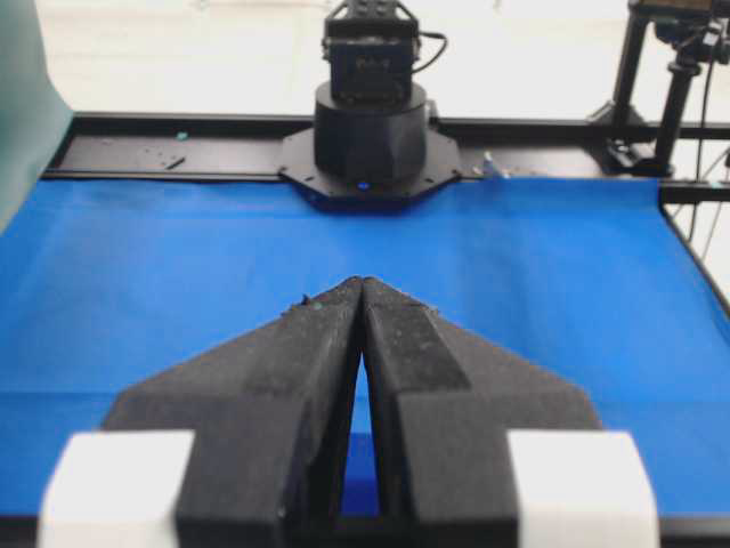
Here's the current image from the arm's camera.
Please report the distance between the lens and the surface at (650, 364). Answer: About 56.3 centimetres.
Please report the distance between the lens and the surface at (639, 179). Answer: About 76.0 centimetres.
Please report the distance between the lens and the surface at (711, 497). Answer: About 45.8 centimetres.
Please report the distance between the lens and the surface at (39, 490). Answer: About 45.8 centimetres.
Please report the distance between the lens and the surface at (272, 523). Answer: About 8.1 centimetres.
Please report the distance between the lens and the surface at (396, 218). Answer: About 74.6 centimetres.
